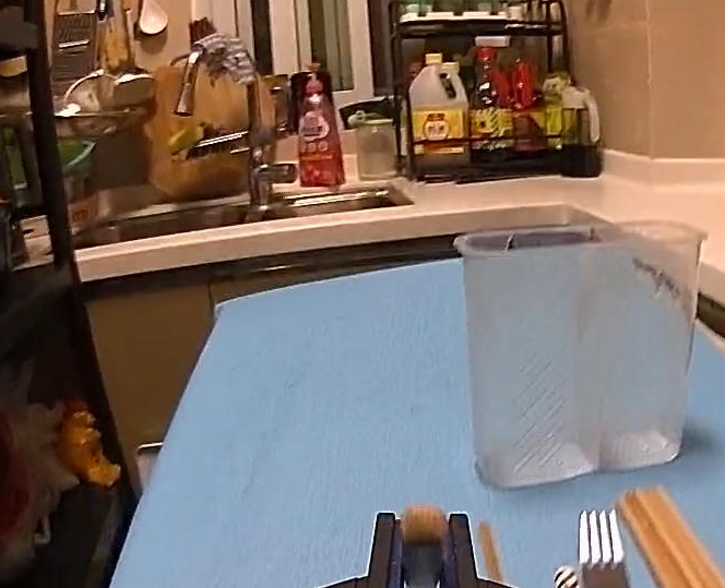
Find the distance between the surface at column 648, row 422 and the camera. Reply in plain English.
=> From where the picture was taken, the surface at column 648, row 422 is about 400 millimetres away.
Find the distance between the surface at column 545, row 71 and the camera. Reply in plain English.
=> From where the picture was taken, the surface at column 545, row 71 is about 1500 millimetres away.
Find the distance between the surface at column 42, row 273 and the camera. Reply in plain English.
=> From where the picture was taken, the surface at column 42, row 273 is about 939 millimetres away.
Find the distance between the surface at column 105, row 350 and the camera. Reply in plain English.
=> From where the picture was taken, the surface at column 105, row 350 is about 1056 millimetres away.
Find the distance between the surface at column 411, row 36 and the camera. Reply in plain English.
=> From where the picture was taken, the surface at column 411, row 36 is about 1430 millimetres away.
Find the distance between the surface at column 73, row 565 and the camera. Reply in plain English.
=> From where the picture was taken, the surface at column 73, row 565 is about 828 millimetres away.
